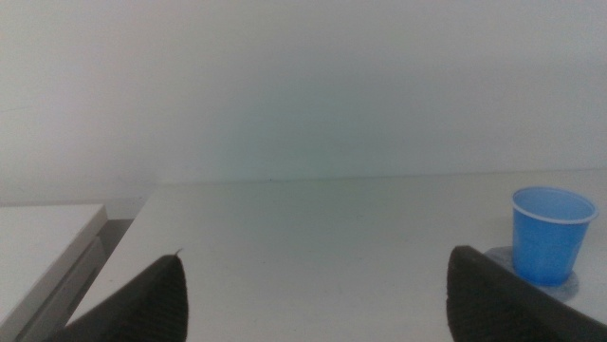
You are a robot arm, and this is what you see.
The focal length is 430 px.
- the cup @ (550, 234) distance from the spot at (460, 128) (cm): 28.4
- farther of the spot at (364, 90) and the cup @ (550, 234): spot at (364, 90)
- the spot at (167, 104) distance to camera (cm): 61.5
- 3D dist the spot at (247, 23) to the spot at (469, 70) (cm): 31.6
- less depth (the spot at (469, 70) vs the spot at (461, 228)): spot at (461, 228)
